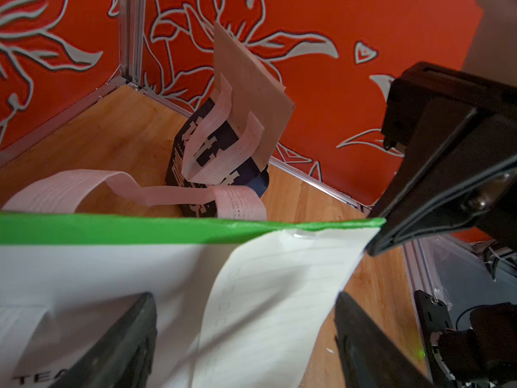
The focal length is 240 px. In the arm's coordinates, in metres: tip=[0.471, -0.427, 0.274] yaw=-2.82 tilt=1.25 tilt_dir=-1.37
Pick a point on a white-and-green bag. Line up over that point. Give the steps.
White-and-green bag: at (21, 286)
Where the gripper would land: (246, 304)
Offset right in the image: about -0.076 m
Offset up in the image: about -0.002 m
Image right, in the arm's axes = (cos(yaw), sin(yaw)) = (cos(-2.82), sin(-2.82)) = (-0.949, -0.316)
Image up, in the arm's axes = (-sin(yaw), cos(yaw)) = (0.316, -0.949)
Move = offset right * image right + offset up * image up = -0.076 * (-0.949, -0.316) + (-0.002) * (0.316, -0.949) = (0.071, 0.026) m
New position = tip + move = (0.471, -0.427) + (0.071, 0.026) = (0.542, -0.401) m
Length of the move = sqrt(0.071^2 + 0.026^2) = 0.076 m
Lined up before moving (within 0.02 m)? 0.076 >= 0.02, so no
